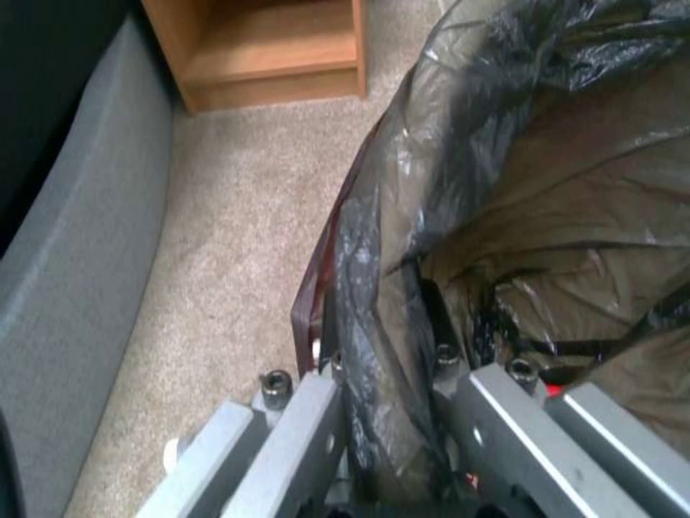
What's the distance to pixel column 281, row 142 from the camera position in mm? Looks like 731mm.
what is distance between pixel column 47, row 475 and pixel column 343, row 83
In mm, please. Just about 678mm.
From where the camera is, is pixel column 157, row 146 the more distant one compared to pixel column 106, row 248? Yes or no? yes
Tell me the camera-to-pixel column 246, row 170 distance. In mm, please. Somewhere near 706mm.
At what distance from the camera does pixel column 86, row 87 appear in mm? About 528mm from the camera.
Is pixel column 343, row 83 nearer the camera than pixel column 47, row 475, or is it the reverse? I'd say pixel column 47, row 475.
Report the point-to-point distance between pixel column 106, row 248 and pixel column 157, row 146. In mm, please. Around 220mm, point to point.
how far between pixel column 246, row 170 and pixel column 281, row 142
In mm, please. Around 85mm, point to point.
